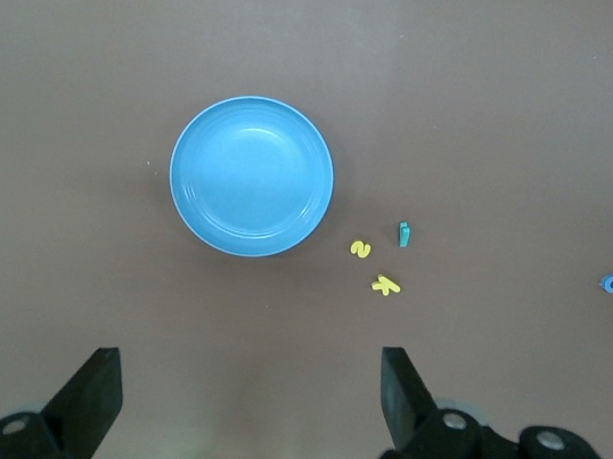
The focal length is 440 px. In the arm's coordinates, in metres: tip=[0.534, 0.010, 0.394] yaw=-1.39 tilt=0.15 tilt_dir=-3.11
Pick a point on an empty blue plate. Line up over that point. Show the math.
Empty blue plate: at (250, 175)
Going straight down, the gripper lands at: (278, 166)
Error right in the image ≈ -0.036 m
Error up in the image ≈ -0.012 m
Image right, in the arm's axes = (cos(yaw), sin(yaw)) = (cos(-1.39), sin(-1.39)) = (0.180, -0.984)
Image up, in the arm's axes = (-sin(yaw), cos(yaw)) = (0.984, 0.180)
Move = error right · image right + error up · image up = -0.036 · (0.180, -0.984) + (-0.012) · (0.984, 0.180) = (-0.018, 0.033) m
New position = tip + move = (0.534, 0.010) + (-0.018, 0.033) = (0.516, 0.043) m
Length of the move = √((-0.018)² + 0.033²) = 0.038 m
Lined up to begin with (within 0.02 m)? 0.038 ≥ 0.02, so no
